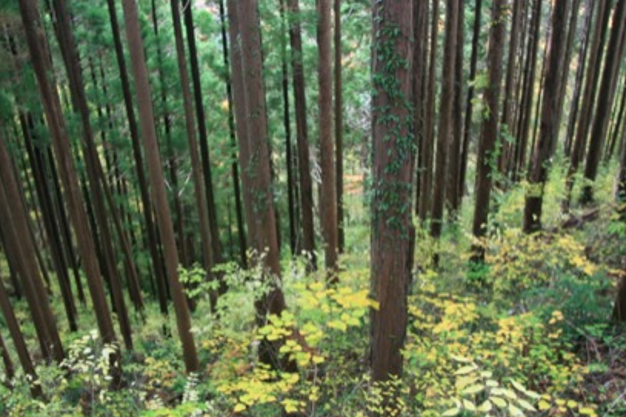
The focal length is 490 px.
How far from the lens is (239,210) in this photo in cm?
1702

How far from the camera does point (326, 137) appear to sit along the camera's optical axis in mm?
9389

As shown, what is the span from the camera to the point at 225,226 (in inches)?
930

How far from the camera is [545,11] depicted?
29.0 m

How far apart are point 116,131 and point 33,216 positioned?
11.1 meters

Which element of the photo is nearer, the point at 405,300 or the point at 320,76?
the point at 405,300

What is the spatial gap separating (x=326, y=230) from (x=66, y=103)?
11.7 m

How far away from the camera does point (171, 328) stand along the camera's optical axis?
13.9 meters

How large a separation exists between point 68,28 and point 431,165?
28.1 feet

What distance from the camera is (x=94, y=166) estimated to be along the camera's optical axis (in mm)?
10540

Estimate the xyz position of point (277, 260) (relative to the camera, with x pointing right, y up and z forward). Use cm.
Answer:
(-62, -87, 799)

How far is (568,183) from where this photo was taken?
14711 millimetres

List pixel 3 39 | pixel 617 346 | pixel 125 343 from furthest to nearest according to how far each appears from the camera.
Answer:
1. pixel 125 343
2. pixel 3 39
3. pixel 617 346

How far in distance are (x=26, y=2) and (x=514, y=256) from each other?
8.94 metres

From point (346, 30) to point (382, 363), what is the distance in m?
13.6

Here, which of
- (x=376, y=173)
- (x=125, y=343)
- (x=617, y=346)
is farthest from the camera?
(x=125, y=343)

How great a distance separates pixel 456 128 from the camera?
11757mm

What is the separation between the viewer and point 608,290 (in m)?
7.80

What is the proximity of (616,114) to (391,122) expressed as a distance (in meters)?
21.3

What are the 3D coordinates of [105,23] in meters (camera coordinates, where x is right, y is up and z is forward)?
(-6.04, 5.24, 14.24)

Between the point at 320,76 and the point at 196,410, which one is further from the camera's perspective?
the point at 320,76

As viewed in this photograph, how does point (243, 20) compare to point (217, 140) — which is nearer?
point (243, 20)

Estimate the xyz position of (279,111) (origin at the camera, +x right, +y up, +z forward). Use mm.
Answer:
(-1315, 3343, 17849)
